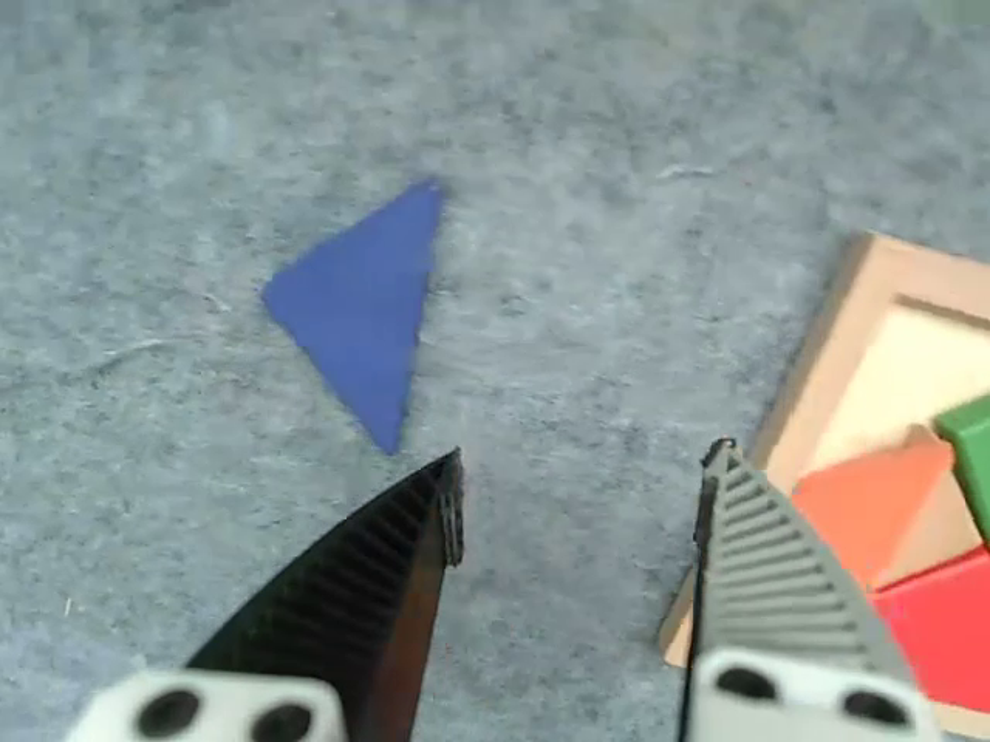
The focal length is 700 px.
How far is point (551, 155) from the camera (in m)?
0.14
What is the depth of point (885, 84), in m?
0.14
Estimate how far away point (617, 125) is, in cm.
14.0
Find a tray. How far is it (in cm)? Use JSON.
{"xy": [836, 364], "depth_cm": 15.2}
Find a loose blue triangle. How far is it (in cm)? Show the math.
Pixel: (362, 311)
Edge pixels: (265, 290), (421, 318)
Span in pixels = √((421 - 265)² + (318 - 290)²) = 158 px
Actual span ≈ 3.3 cm
Distance = focal length · actual span / span in pixels = 700 · 3.3 / 158 = 14.6 cm
